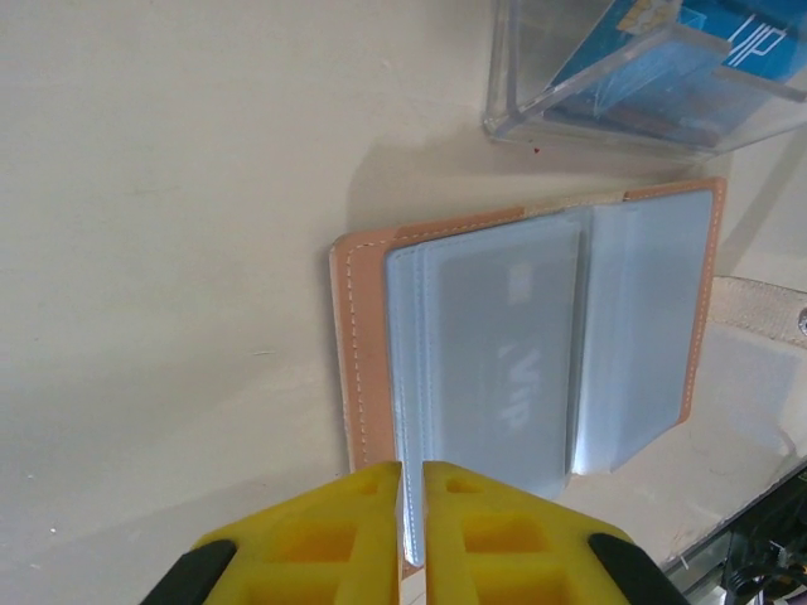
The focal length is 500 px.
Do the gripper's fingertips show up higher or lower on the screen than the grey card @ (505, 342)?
In the picture, the gripper's fingertips appear lower than the grey card @ (505, 342).
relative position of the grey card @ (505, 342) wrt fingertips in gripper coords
Roughly 3 centimetres right, 0 centimetres up and 5 centimetres forward.
